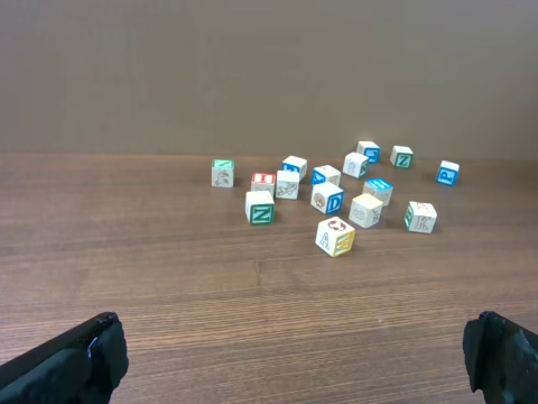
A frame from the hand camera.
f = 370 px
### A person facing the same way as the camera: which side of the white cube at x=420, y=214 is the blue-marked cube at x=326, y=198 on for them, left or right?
left

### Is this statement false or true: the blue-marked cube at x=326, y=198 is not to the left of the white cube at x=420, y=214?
false

